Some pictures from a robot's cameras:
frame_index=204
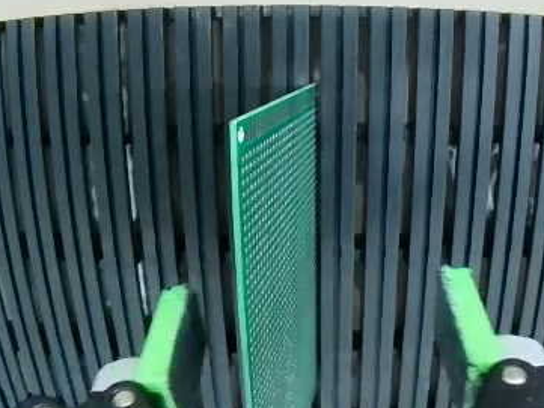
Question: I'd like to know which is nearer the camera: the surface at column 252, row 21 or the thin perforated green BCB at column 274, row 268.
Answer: The thin perforated green BCB at column 274, row 268.

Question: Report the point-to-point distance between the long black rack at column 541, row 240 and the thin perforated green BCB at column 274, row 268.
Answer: ~10.7 cm.

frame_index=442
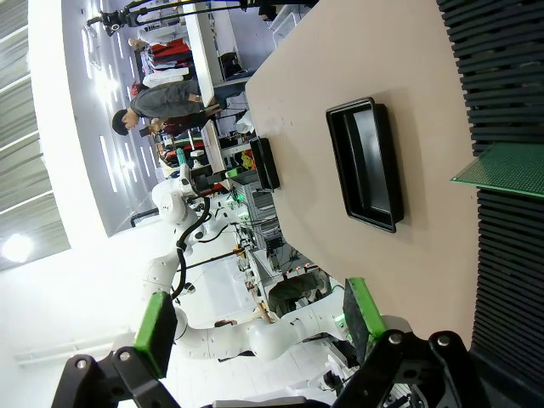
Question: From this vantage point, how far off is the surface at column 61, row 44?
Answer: ~304.0 cm.

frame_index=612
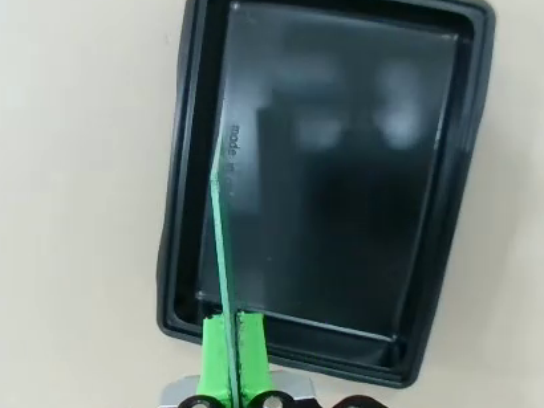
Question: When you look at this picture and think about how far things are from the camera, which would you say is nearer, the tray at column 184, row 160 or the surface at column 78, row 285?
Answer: The tray at column 184, row 160.

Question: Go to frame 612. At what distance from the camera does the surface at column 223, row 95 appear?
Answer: ~24.1 cm.

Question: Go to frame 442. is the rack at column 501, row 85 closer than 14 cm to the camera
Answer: No.

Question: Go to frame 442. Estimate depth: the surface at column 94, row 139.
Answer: ~398.9 cm.

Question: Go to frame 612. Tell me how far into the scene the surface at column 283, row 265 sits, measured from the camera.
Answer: ~25.4 cm.

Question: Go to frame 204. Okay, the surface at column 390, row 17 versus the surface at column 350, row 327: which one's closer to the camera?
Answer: The surface at column 390, row 17.

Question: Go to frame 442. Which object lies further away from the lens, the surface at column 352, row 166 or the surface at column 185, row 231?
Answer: The surface at column 185, row 231.

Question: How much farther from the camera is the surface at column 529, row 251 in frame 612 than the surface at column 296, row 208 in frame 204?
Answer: 6.7 cm.

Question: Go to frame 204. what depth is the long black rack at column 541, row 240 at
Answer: ~18.5 cm.

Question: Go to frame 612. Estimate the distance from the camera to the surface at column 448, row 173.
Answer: ~20.8 cm.

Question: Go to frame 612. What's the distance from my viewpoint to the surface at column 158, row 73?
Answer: ~24.9 cm.

